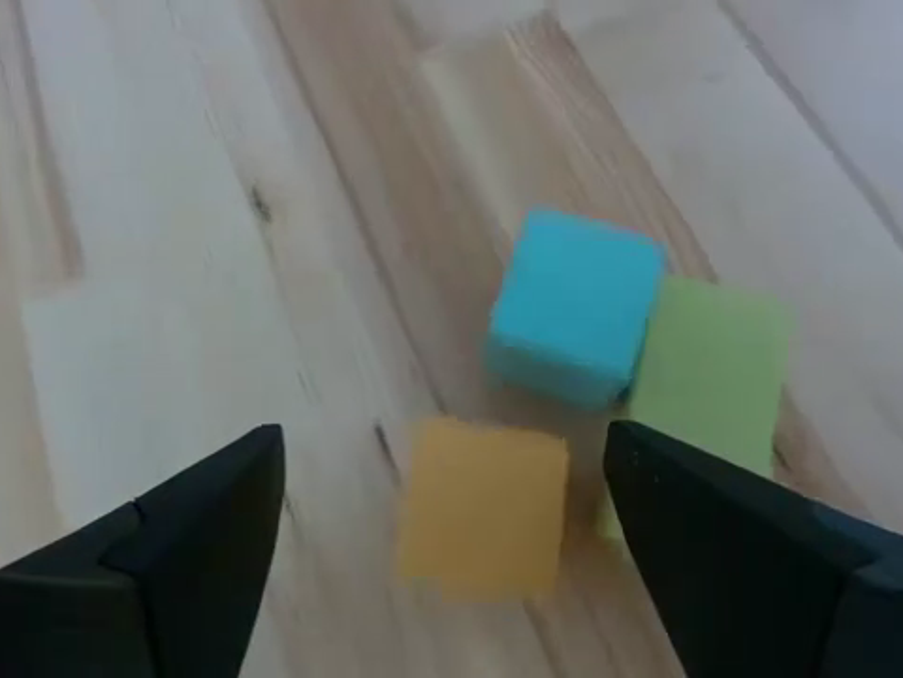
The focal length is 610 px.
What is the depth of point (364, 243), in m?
0.164
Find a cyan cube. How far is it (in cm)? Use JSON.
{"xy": [574, 307], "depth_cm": 12.1}
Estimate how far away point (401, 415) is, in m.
0.148
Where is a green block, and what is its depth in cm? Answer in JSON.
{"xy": [706, 377], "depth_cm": 12.6}
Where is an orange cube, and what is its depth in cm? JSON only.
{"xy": [482, 500], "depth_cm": 11.1}
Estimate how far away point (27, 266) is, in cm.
17.3
